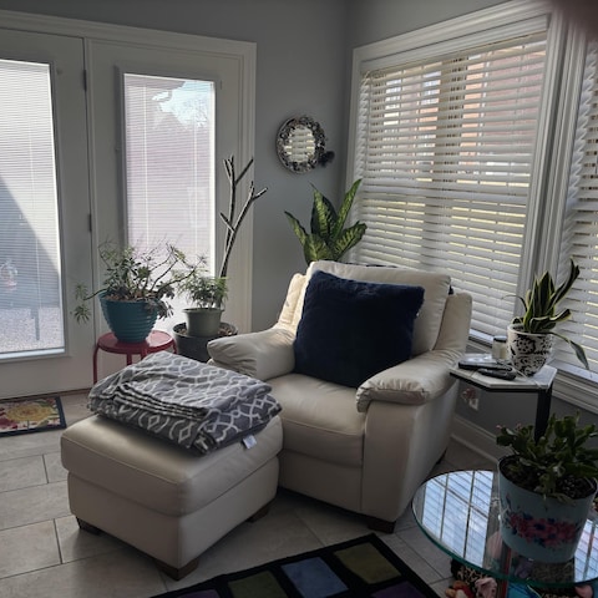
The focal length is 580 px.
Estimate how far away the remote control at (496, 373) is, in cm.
224.9
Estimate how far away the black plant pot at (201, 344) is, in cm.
315.4
